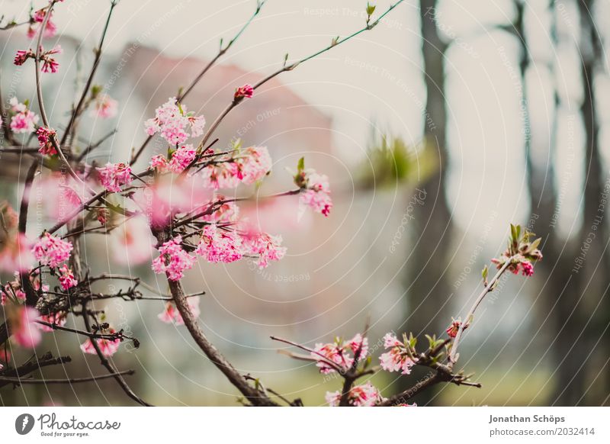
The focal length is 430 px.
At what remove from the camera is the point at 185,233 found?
699mm

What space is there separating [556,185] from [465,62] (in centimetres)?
35

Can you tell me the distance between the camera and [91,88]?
0.88 m

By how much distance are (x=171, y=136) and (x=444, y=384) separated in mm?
818

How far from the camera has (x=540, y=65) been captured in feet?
3.22

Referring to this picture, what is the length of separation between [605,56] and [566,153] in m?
0.25

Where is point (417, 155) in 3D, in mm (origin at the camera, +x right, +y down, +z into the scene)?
(240, -143, 922)

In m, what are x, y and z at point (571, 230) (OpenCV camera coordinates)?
(0.62, 0.02, 1.00)

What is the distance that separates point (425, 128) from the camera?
36.5 inches

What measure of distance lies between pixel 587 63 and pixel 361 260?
0.72 meters

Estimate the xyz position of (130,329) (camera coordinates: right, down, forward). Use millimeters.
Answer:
(-368, 226, 912)

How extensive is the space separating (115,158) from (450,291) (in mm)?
781

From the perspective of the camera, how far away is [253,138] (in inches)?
34.1

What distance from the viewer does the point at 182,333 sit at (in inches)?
38.6

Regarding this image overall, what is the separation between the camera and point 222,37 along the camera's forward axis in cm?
88

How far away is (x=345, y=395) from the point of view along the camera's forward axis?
0.75 meters

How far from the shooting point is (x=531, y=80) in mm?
971

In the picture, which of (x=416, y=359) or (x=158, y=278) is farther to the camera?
(x=158, y=278)

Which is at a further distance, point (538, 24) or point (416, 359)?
point (538, 24)

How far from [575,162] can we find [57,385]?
1297 millimetres
